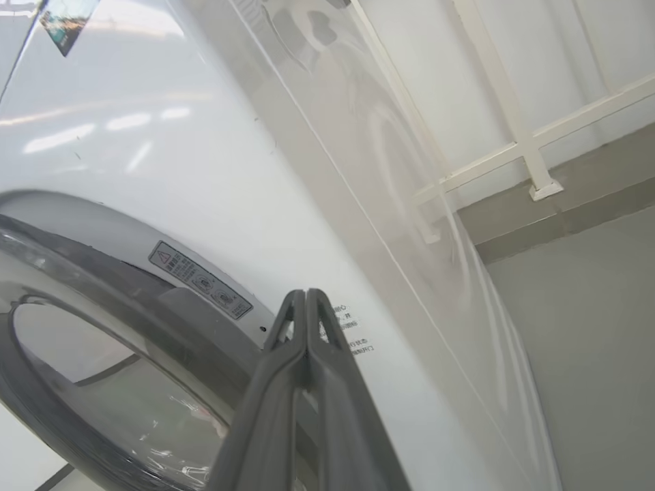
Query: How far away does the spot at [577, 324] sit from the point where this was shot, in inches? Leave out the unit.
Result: 23.2
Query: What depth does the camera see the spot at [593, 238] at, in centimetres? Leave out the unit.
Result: 71.1
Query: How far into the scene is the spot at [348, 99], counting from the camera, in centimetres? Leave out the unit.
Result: 28.5
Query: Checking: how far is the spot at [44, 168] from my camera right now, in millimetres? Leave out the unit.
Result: 194
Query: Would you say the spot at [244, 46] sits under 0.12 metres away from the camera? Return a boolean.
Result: false
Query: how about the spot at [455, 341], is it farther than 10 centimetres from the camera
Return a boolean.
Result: true
